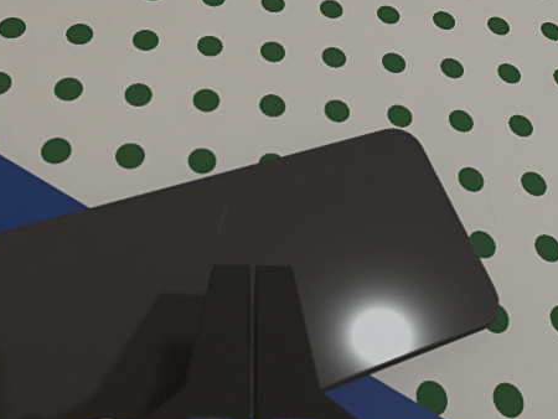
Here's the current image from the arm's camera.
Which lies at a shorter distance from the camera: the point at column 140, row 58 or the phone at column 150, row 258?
The phone at column 150, row 258.

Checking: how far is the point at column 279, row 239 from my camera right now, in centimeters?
About 14.2 centimeters.

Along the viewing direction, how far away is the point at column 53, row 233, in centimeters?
About 13.0 centimeters.

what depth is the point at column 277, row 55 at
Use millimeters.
About 179 millimeters.

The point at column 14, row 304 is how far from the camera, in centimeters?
About 12.2 centimeters.

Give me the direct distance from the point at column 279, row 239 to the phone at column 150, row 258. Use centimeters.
About 4.0 centimeters.

